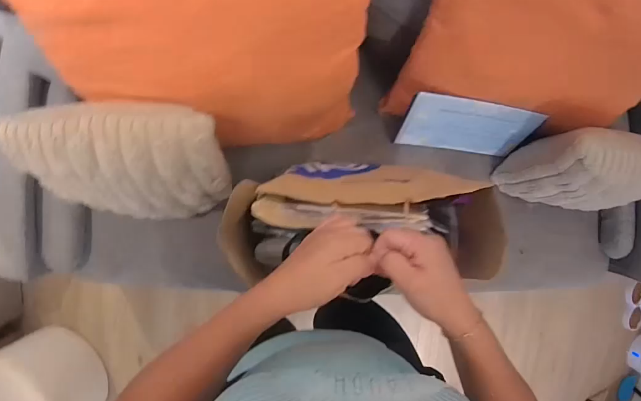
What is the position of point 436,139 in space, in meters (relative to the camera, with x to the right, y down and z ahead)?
(0.258, -0.134, 0.804)

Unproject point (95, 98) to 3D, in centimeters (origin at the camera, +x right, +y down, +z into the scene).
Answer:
(-35.5, -17.5, 52.2)

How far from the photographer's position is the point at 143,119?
1.613 ft

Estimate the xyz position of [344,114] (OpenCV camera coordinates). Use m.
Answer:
(0.054, -0.183, 0.798)

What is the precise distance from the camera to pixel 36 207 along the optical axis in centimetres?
72.0

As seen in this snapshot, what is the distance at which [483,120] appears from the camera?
70.7cm

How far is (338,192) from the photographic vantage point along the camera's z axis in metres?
0.466

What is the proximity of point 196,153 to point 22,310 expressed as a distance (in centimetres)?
127.4

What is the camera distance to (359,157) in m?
0.858

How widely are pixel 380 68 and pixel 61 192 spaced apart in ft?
2.342

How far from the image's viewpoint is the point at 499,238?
457 mm

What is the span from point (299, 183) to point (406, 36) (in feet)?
1.448

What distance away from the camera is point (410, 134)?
0.797 m

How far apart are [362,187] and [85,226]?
712mm

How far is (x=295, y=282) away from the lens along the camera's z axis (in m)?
0.327

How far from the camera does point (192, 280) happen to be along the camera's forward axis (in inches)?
34.71

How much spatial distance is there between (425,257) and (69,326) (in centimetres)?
145.9
